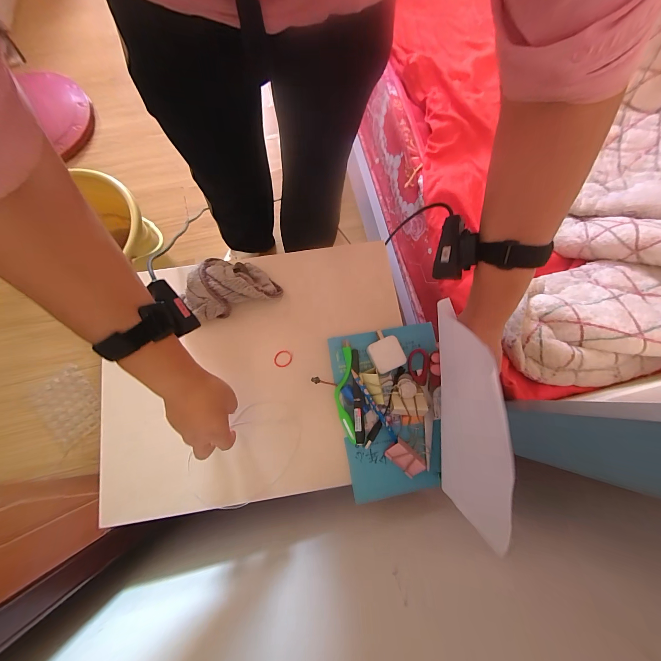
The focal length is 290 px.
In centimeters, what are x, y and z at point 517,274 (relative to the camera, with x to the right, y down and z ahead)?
(19.6, -5.9, 29.8)

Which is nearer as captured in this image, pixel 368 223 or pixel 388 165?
pixel 388 165

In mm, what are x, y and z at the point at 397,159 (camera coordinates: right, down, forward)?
(151, -389, 648)

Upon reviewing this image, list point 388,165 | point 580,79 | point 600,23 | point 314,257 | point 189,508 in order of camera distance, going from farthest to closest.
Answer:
point 388,165 → point 314,257 → point 189,508 → point 580,79 → point 600,23

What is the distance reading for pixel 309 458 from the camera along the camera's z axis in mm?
425

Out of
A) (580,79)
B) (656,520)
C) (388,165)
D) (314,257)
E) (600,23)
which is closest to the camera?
(600,23)

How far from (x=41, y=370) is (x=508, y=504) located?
4.228ft

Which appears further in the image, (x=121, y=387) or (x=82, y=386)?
(x=82, y=386)

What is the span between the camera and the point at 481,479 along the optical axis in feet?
0.965

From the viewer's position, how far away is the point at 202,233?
1026 millimetres

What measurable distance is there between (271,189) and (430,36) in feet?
1.624

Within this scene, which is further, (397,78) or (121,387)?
(397,78)

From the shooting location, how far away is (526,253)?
0.934ft

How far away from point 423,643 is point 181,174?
5.656 feet

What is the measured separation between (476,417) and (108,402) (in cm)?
51.6

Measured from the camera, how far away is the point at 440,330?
0.387 meters

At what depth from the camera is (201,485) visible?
1.363ft

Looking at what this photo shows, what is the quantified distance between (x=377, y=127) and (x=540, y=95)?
23.33 inches

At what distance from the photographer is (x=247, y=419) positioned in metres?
0.444

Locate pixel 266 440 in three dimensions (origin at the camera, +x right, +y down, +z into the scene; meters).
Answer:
(-0.098, 0.169, 0.436)

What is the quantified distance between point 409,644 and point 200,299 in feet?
1.959

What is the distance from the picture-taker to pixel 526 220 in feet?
0.891

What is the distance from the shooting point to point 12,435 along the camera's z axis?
838 millimetres
